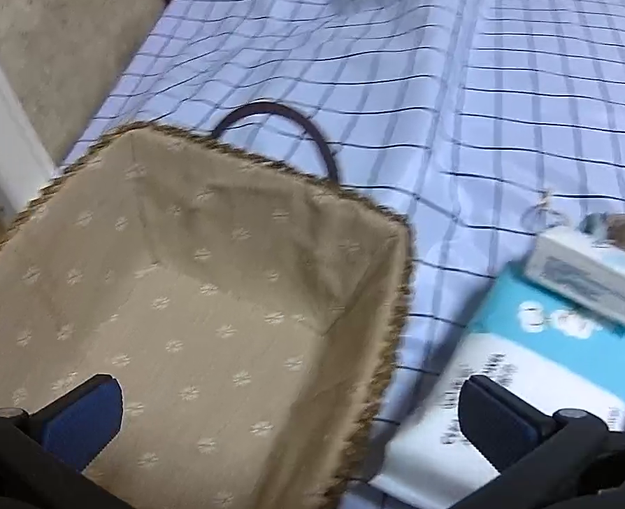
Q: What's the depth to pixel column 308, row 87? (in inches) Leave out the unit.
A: 17
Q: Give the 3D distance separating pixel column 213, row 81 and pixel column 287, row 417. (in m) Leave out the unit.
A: 0.34
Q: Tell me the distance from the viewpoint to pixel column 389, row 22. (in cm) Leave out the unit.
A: 49
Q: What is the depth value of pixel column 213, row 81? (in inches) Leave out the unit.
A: 19
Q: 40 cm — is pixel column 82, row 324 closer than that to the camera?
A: Yep
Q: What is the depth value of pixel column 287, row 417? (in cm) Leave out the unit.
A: 28
